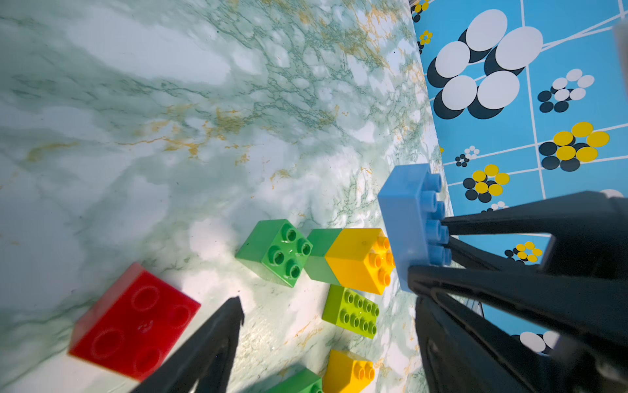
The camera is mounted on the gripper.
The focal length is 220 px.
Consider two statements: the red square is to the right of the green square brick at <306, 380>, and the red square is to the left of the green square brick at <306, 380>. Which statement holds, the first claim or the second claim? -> the second claim
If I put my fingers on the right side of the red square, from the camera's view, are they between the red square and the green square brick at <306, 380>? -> yes
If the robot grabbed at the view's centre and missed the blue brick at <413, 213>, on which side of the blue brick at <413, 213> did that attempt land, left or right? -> left
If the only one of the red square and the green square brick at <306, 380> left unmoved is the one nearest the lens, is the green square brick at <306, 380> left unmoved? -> no
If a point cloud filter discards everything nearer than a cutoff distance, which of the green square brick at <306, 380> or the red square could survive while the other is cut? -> the green square brick
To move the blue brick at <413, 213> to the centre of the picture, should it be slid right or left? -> left
